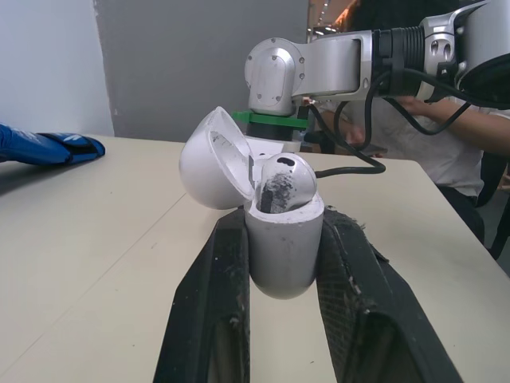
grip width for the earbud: 0.5 inches
